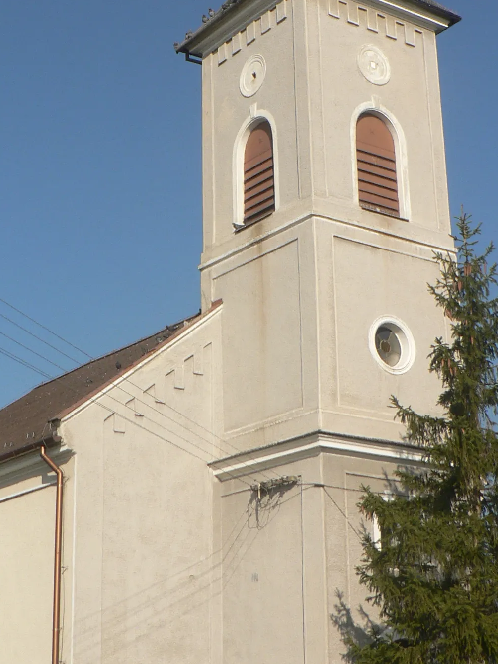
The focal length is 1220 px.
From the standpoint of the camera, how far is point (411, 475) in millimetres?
17172

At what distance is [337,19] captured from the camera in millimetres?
22925

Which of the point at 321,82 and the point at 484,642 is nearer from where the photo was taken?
the point at 484,642

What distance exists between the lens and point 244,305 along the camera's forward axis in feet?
72.4

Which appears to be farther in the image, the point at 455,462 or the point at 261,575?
the point at 261,575

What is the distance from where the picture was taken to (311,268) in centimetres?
2079

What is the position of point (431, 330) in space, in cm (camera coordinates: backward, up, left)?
(-2196, 4, -321)

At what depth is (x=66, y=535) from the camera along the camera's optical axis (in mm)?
19294

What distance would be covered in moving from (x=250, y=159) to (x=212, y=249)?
73.4 inches

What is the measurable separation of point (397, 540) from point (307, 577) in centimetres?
335

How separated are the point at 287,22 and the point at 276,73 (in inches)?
39.4

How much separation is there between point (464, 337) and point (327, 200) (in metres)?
5.59

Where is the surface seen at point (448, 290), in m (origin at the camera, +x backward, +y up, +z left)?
(-17.10, 0.58, -2.74)

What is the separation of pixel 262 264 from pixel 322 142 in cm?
243

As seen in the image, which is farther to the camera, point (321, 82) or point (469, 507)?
point (321, 82)

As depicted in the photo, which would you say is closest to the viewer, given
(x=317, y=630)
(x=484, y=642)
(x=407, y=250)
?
(x=484, y=642)

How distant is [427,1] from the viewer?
2414cm

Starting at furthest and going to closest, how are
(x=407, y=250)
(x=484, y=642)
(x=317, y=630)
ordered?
1. (x=407, y=250)
2. (x=317, y=630)
3. (x=484, y=642)

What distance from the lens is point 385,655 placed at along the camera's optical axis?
1593cm

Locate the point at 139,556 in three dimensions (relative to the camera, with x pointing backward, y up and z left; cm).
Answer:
(-2000, -362, 177)

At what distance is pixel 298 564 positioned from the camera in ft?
63.2

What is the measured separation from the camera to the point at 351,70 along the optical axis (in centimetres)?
2280

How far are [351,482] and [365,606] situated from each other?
1876mm
